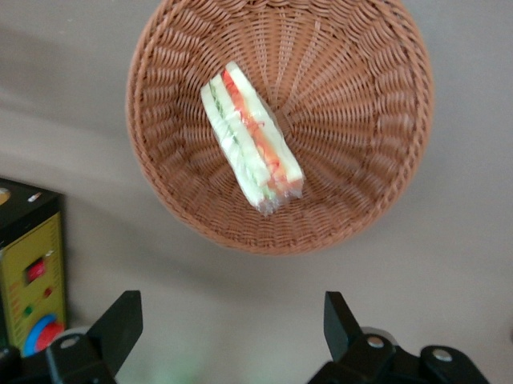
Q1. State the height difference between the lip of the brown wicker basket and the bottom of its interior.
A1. 45 mm

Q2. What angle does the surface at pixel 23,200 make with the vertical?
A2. 1°

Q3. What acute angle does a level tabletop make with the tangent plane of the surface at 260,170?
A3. 42°

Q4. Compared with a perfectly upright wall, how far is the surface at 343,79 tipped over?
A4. 87°

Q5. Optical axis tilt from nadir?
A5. 24°

